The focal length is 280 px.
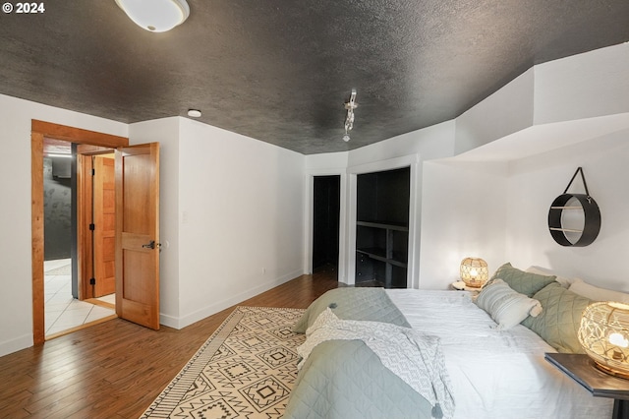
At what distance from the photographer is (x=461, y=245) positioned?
350 centimetres

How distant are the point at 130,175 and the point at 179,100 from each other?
4.34 ft

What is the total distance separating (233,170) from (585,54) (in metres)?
3.62

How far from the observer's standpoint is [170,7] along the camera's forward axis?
1.29 m

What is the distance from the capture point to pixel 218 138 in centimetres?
366

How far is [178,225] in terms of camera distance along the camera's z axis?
127 inches

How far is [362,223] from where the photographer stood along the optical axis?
16.1 feet

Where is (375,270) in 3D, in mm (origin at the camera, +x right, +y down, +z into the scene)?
(1181, 1181, 5320)

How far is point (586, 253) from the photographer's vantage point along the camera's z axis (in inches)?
90.0

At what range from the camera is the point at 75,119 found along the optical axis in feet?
9.85

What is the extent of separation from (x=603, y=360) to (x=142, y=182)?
13.3 feet

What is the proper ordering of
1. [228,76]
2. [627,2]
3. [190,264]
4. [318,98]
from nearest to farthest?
[627,2] < [228,76] < [318,98] < [190,264]

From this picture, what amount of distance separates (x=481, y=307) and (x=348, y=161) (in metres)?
3.22

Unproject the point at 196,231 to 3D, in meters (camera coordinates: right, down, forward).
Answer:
(-1.46, 0.27, 3.41)

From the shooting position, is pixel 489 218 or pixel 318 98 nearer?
pixel 318 98

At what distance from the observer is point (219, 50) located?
5.68 ft

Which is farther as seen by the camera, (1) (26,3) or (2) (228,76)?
(2) (228,76)

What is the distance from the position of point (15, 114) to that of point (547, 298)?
4881 millimetres

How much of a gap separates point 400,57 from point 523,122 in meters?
1.01

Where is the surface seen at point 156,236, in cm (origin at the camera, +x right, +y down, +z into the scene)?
(-178, 30, 312)

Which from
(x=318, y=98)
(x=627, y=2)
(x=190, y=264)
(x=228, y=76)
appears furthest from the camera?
(x=190, y=264)

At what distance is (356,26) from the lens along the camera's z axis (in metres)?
1.46
